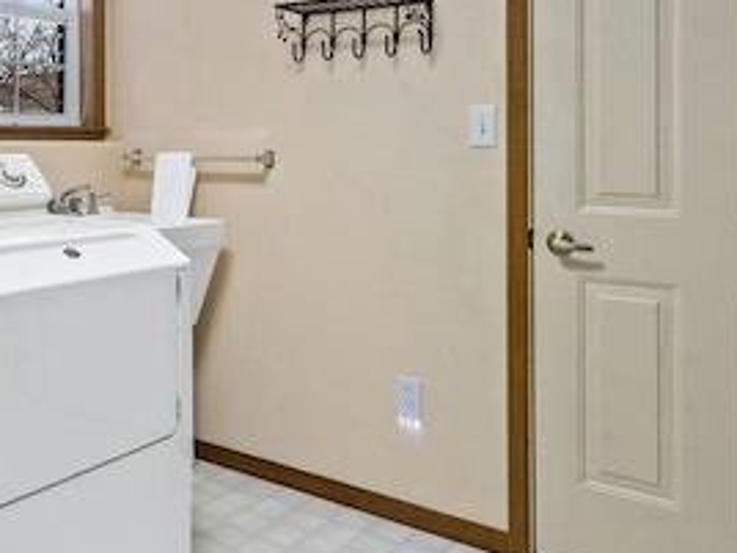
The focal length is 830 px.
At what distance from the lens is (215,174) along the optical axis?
9.79ft

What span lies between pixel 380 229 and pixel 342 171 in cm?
23

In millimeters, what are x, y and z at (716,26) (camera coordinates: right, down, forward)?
(817, -618, 2166)

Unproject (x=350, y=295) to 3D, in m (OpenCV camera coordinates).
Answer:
(-0.08, 0.05, 2.76)

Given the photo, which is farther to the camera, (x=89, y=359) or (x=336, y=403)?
(x=336, y=403)

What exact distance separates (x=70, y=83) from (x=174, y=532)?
1824 millimetres

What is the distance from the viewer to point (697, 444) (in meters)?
2.34

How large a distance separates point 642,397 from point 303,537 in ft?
3.38

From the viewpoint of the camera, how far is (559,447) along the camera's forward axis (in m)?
2.50

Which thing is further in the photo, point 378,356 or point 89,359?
point 378,356

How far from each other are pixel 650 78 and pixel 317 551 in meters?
1.58

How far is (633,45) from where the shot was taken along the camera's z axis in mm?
2269

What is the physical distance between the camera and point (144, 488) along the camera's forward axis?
6.70 feet

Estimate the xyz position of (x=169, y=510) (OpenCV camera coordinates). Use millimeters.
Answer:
(-518, 590, 2136)

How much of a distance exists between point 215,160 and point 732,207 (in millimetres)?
1593

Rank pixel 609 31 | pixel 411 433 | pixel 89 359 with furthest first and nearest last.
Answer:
pixel 411 433
pixel 609 31
pixel 89 359

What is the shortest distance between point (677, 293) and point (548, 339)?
0.35m

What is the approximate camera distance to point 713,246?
225 cm

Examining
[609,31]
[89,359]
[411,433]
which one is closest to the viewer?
[89,359]

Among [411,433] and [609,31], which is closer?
[609,31]

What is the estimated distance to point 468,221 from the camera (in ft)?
8.32

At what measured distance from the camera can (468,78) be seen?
2.48m

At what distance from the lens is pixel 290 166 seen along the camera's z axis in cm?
282
